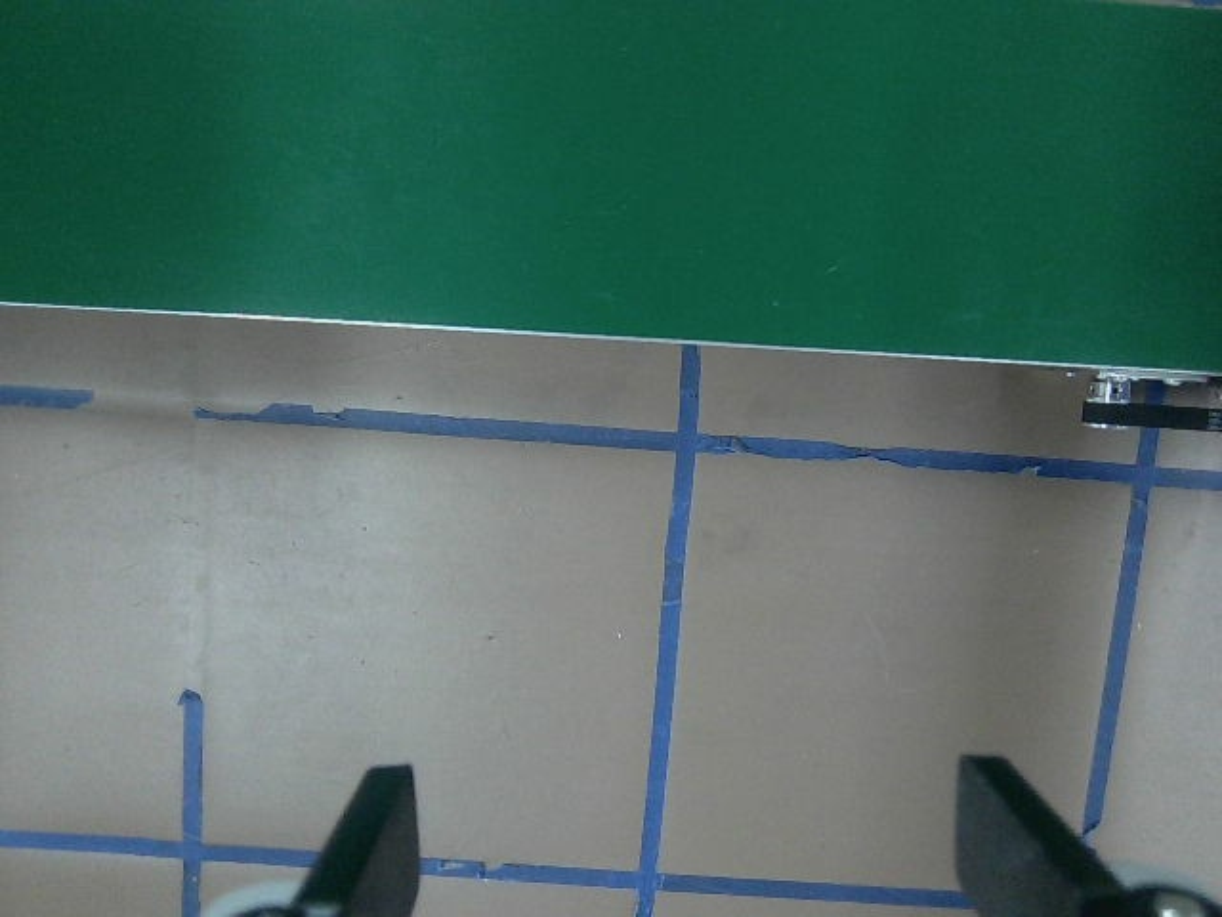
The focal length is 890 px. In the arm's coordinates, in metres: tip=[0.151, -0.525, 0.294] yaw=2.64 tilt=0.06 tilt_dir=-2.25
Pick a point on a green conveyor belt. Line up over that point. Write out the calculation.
Green conveyor belt: pixel (611, 170)
Going straight down, the gripper lands at: (634, 541)
Gap right in the image ≈ -0.008 m
Gap up in the image ≈ 0.167 m
Image right, in the arm's axes = (cos(yaw), sin(yaw)) = (cos(2.64), sin(2.64)) = (-0.877, 0.481)
Image up, in the arm's axes = (-sin(yaw), cos(yaw)) = (-0.481, -0.877)
Move = gap right × image right + gap up × image up = -0.008 × (-0.877, 0.481) + 0.167 × (-0.481, -0.877) = (-0.073, -0.150) m
Goal = tip + move = (0.151, -0.525) + (-0.073, -0.150) = (0.078, -0.675) m
Length of the move = √((-0.073)² + (-0.150)²) = 0.167 m
Lined up to begin with (within 0.02 m)? 0.167 ≥ 0.02, so no
